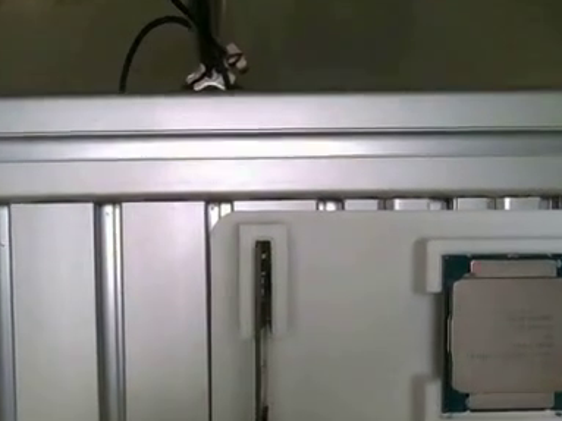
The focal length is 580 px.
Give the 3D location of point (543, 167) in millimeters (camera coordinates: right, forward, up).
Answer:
(94, 216, 15)

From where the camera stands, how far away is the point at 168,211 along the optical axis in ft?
0.67

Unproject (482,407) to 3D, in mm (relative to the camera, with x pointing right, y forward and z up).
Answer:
(66, 191, -65)

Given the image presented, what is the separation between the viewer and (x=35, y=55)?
1029mm

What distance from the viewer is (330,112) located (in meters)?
0.21

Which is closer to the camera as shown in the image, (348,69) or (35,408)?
(35,408)

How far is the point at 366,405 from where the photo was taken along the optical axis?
7.82 inches

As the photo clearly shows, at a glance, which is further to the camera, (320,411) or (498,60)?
(498,60)

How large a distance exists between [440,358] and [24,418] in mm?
148

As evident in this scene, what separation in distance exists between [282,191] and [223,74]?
0.50 m

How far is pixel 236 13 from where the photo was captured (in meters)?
1.07

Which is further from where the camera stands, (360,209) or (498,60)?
(498,60)

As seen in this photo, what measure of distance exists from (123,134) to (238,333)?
0.268 feet

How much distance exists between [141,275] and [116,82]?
90.4 centimetres

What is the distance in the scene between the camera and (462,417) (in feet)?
0.63

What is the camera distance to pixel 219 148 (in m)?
0.21

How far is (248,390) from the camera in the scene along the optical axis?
0.20 meters
